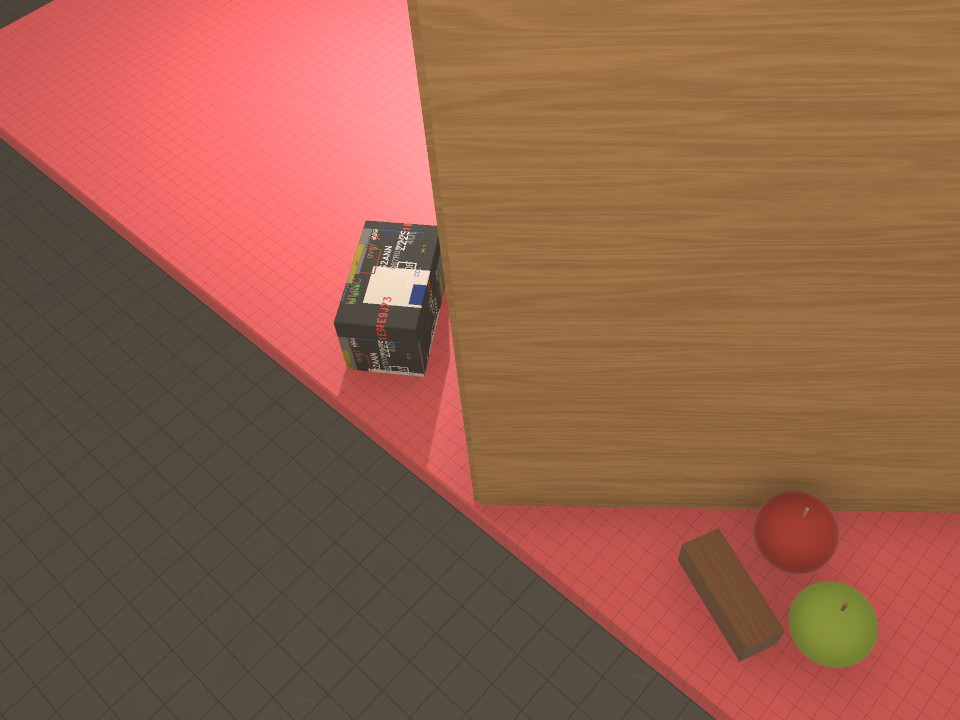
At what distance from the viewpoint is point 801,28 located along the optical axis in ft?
1.31

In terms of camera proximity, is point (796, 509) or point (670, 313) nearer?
point (670, 313)

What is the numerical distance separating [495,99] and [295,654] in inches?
47.29

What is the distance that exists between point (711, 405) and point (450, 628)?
0.93 meters

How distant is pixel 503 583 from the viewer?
1.50m

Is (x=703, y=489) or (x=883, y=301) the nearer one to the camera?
(x=883, y=301)

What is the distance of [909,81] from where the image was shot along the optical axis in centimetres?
42.0

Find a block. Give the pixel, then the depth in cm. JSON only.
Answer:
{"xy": [730, 594], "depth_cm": 69.1}

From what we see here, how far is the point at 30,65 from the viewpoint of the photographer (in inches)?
46.22

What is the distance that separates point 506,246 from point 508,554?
107.5 cm

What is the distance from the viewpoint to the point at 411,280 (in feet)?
2.73

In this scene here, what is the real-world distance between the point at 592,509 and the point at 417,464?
15.5cm

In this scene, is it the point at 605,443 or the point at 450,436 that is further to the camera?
the point at 450,436

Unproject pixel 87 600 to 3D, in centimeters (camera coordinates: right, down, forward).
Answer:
(-64.0, 39.2, 152.1)

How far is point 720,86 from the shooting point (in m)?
0.43

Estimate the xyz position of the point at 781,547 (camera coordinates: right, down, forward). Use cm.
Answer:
(22.4, 13.9, 69.3)

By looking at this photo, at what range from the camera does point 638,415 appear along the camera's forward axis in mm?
656

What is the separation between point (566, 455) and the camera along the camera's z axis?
706mm
